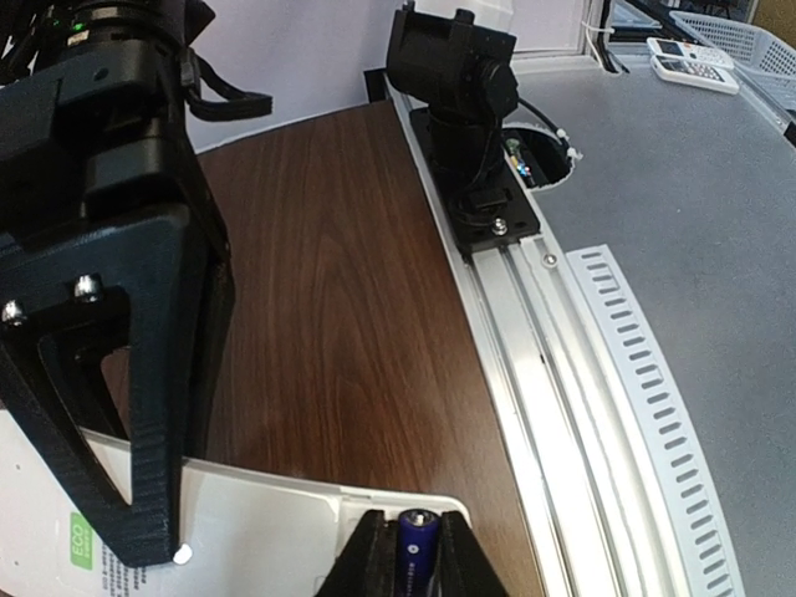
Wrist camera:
Going straight to the remote control at (x=249, y=529) from the dark blue battery at (x=417, y=547), does the wrist move toward the image's right or left side?
=> left
With only leftward moves allowed in the camera's view, which of the dark blue battery at (x=417, y=547) or the remote control at (x=249, y=529) should be moved to close the gap between them?
=> the dark blue battery
